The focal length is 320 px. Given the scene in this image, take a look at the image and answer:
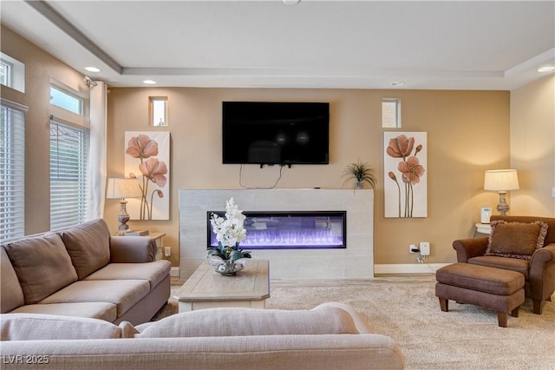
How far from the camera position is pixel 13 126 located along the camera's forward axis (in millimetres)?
2836

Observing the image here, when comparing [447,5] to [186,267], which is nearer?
[447,5]

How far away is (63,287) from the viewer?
2.40 m

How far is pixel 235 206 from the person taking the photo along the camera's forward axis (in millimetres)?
2562

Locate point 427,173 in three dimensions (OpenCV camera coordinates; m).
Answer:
(2.15, -0.17, 4.58)

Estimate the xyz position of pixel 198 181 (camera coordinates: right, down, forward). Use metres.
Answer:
(-1.12, -0.05, 4.48)

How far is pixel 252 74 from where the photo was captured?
398 cm

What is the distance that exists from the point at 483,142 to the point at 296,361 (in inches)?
194

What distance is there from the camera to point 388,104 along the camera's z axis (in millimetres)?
4707

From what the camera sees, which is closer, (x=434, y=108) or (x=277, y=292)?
(x=277, y=292)

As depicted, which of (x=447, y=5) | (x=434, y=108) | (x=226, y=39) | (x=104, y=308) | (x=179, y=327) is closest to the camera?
(x=179, y=327)

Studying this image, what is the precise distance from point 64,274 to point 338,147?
3495mm

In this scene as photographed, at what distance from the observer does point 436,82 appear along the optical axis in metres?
4.23

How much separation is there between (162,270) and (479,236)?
431cm

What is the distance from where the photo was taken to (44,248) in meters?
2.32

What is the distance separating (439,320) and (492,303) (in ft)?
1.56

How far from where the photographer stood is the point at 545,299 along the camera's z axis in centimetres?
312

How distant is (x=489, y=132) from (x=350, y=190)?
225 centimetres

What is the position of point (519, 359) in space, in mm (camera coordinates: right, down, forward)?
(1744, 1251, 2295)

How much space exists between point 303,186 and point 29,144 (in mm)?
3135

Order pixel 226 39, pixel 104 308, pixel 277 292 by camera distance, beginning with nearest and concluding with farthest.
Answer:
pixel 104 308 → pixel 226 39 → pixel 277 292

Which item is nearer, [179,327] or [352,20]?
[179,327]

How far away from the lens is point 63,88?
3.64 m
